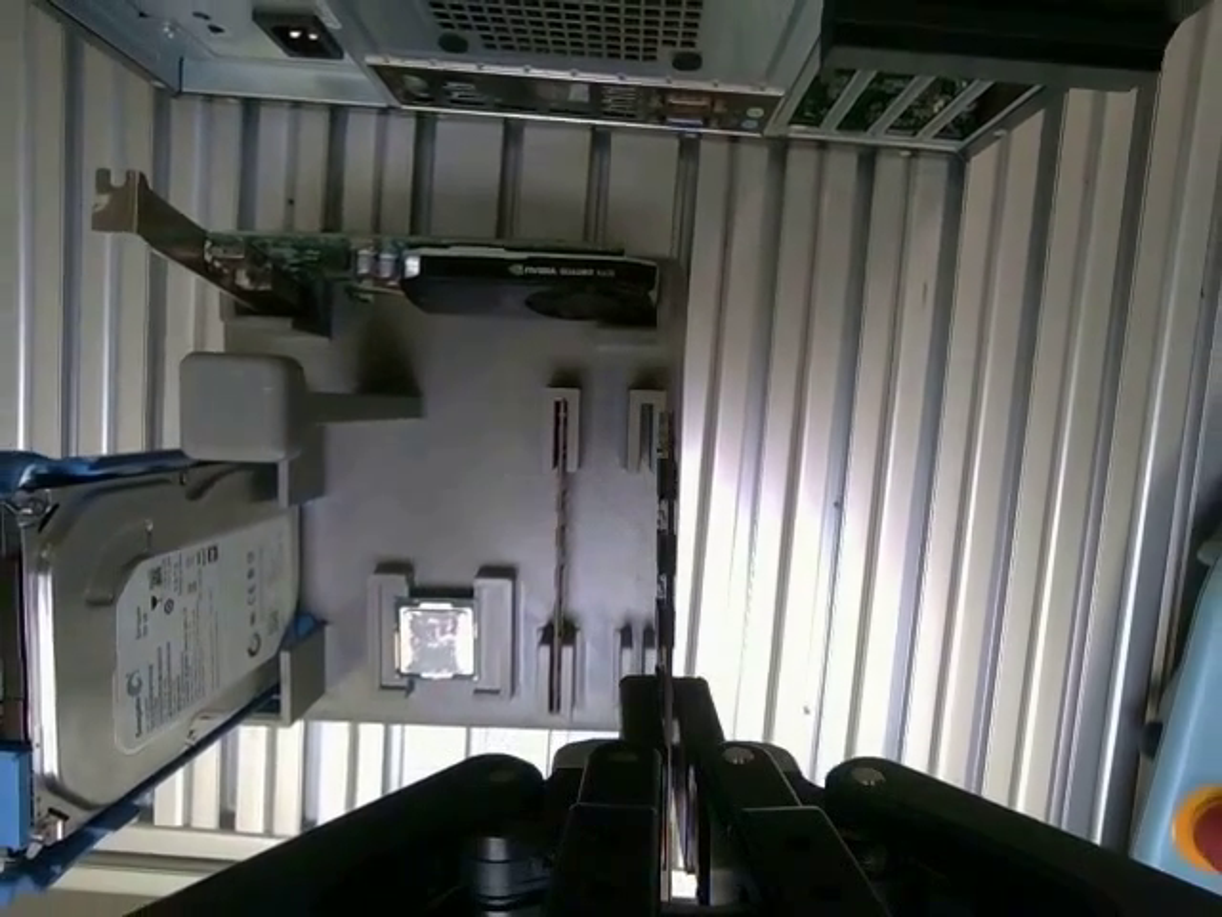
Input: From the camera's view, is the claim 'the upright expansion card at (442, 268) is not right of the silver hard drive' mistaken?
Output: yes
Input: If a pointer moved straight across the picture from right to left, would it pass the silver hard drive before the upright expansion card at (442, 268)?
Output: no
